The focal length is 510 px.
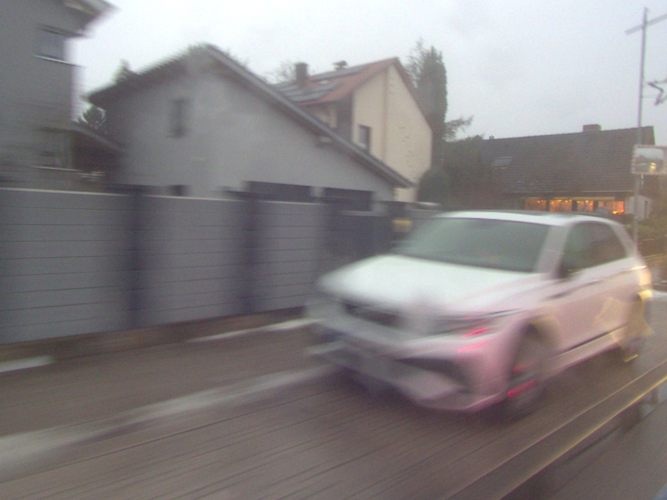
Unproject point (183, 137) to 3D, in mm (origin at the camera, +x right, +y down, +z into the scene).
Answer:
(-4237, -3068, 13951)

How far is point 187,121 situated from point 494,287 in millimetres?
11708

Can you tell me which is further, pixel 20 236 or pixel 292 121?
pixel 292 121

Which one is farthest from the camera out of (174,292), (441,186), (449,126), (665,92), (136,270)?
(449,126)

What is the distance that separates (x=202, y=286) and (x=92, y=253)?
1339 mm

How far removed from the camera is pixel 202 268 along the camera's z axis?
5745 millimetres

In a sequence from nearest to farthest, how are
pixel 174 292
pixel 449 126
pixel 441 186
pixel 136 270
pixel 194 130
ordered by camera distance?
pixel 136 270 → pixel 174 292 → pixel 194 130 → pixel 441 186 → pixel 449 126

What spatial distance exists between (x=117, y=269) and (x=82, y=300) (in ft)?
1.47

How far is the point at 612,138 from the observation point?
36.8 m

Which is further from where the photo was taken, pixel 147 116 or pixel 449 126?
pixel 449 126

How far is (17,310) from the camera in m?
4.32

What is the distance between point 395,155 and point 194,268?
2421 cm

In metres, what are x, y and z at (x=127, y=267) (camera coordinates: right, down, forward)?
(-2.10, 0.17, 5.02)

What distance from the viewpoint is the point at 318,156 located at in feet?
51.8

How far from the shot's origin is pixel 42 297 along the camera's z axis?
4472 mm

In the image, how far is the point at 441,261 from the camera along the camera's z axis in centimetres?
475

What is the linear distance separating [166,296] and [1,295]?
1643mm

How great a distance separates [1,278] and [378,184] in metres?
14.7

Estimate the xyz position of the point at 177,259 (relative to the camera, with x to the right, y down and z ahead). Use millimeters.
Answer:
(-1729, 105, 5514)

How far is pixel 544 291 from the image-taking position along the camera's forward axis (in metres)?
4.34

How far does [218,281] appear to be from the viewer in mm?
5928

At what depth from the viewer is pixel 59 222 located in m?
4.57

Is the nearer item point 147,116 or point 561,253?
point 561,253
